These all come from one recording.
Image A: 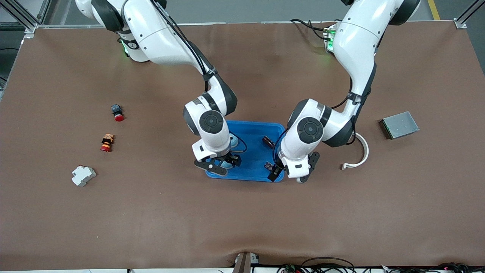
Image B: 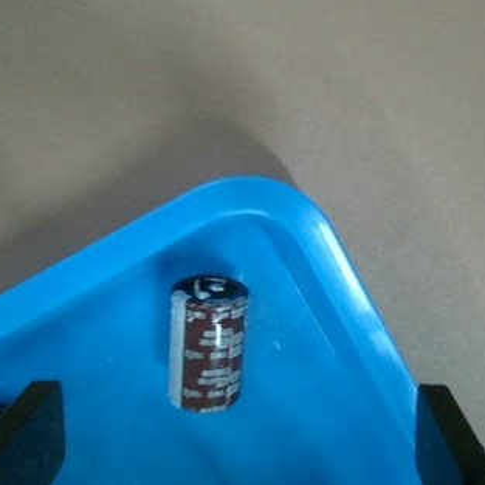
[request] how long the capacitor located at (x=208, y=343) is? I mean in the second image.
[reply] ~5.1 centimeters
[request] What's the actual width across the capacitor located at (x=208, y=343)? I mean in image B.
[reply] ~2.7 centimeters
